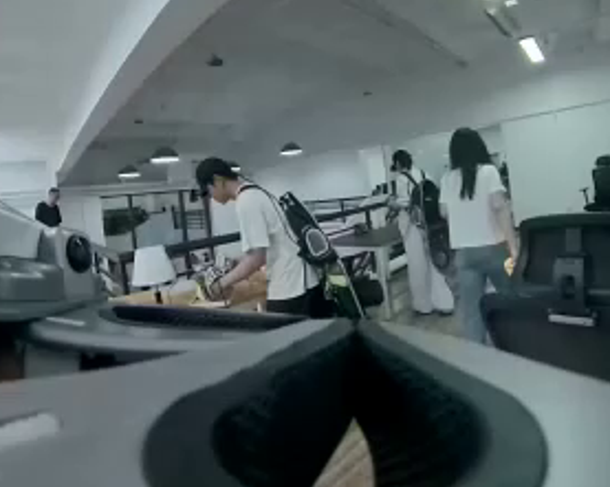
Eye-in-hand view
How far is point x=597, y=18 from where the picture was taken? Round it.
2.8 m

For this image, determine the depth of point x=562, y=184. Round it.
5.1 m

What distance is point x=567, y=170 from the camera at? Round it.
5.0 m

Which one is deeper in the image, point x=210, y=133 or point x=170, y=267?
point x=210, y=133

